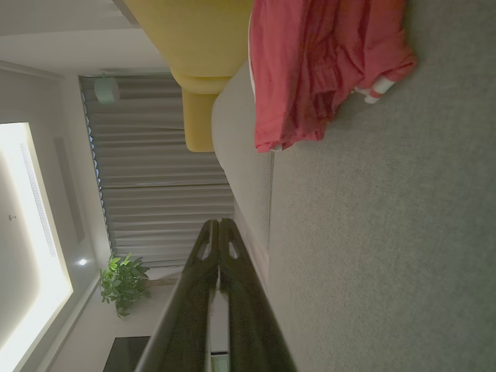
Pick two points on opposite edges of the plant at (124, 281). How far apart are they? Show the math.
True size ≈ 70.4 cm
Edge pixels: (102, 300), (143, 266)
Size in the image = √((143 - 102)² + (300 - 266)²) = 53 px
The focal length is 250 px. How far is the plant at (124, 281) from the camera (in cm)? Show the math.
Distance from the camera = focal length × true size / size in the image = 250 × 70.4 / 53 = 332.1 cm
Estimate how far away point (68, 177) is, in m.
3.594
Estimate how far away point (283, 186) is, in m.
0.342
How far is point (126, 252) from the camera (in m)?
4.227
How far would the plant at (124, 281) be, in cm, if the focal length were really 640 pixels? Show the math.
Distance from the camera = focal length × true size / size in the image = 640 × 70.4 / 53 = 850.1 cm
